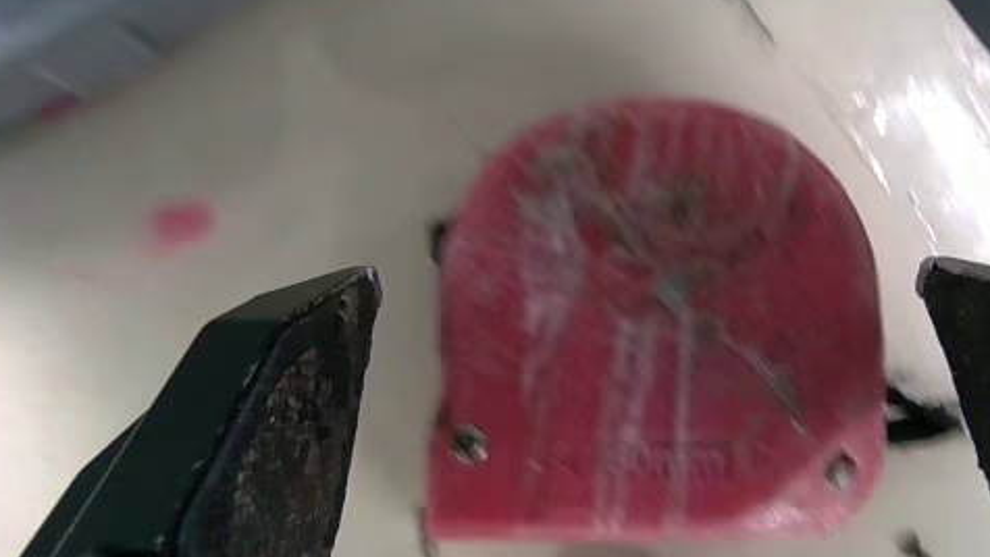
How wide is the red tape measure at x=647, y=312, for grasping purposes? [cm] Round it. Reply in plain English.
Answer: About 5 cm, judging by the image.
